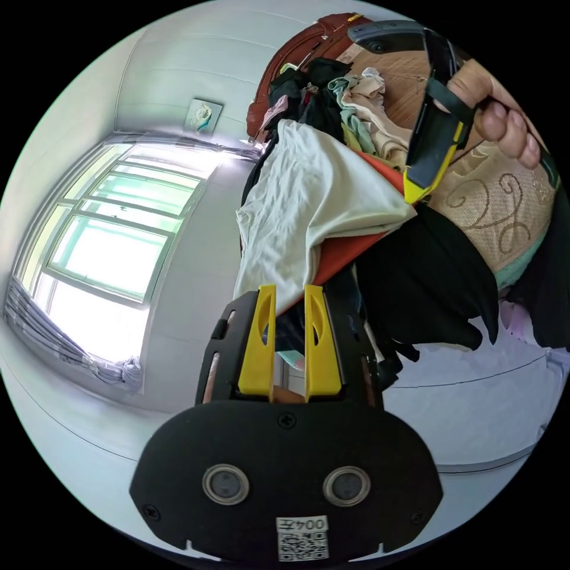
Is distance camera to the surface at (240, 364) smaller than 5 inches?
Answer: yes
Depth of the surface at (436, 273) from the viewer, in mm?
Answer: Roughly 197 millimeters.
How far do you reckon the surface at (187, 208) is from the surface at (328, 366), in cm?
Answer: Somewhere around 221.7 centimeters.
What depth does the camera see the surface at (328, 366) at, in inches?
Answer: 2.7 inches or so.
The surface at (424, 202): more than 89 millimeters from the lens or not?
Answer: yes
